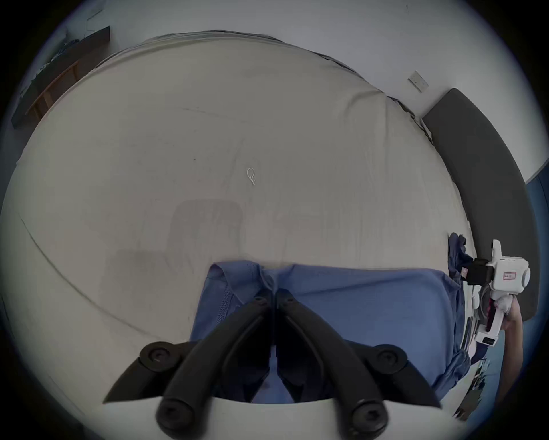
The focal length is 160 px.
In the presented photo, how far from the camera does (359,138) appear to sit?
235 mm

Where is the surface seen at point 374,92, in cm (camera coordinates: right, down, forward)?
(46.2, -59.2, 50.4)

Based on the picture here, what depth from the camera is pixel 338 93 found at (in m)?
0.301

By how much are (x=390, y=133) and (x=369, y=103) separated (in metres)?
0.155

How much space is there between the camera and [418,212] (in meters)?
0.224

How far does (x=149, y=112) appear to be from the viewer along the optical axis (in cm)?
16.4

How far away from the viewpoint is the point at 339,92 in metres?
0.308

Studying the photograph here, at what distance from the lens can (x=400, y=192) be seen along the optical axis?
0.729 ft

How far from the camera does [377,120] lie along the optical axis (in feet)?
1.037

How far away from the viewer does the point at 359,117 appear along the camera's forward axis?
0.274 meters

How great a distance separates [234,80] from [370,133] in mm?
286

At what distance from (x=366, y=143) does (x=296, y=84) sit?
0.611ft

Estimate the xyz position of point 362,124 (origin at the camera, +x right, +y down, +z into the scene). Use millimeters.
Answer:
(181, -199, 265)

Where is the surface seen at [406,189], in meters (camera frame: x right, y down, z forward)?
(0.242, -0.058, 0.233)

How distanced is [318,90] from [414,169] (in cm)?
29.4

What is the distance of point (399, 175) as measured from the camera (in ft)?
0.790
